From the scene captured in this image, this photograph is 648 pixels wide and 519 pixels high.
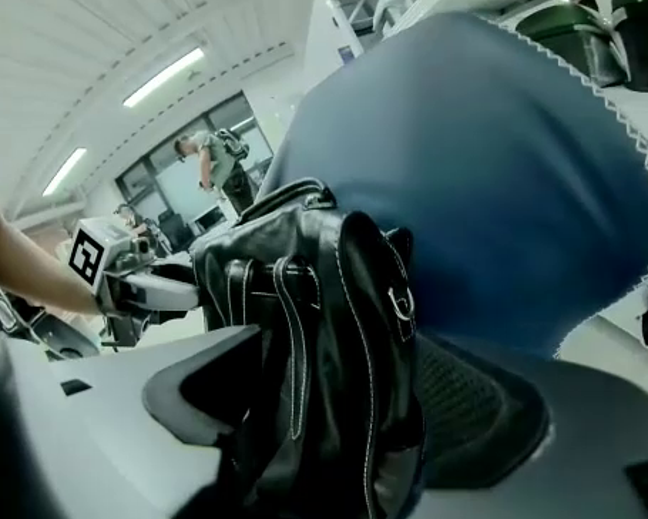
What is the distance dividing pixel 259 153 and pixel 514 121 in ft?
14.908

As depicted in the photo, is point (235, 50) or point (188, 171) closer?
point (235, 50)

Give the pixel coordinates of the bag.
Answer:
[315, 360]

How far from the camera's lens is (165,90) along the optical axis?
8.186 feet

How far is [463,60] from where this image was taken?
0.116 m

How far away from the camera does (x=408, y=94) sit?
160 mm

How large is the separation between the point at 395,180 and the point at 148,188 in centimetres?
565.4

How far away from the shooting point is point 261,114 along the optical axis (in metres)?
3.450

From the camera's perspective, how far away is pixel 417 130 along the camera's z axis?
0.164 metres

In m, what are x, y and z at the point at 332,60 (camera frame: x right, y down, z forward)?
(0.141, -3.807, 3.107)

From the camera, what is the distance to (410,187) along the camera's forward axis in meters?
0.183

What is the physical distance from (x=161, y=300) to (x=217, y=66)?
4462mm

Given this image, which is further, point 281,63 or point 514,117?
point 281,63

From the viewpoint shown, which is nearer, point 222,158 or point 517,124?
point 517,124

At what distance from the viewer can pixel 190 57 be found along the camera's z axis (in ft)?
5.686

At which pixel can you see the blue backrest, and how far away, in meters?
(489, 174), 0.134 meters

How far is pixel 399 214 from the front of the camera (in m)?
0.195

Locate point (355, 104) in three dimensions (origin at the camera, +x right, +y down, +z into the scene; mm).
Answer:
(35, -172, 202)
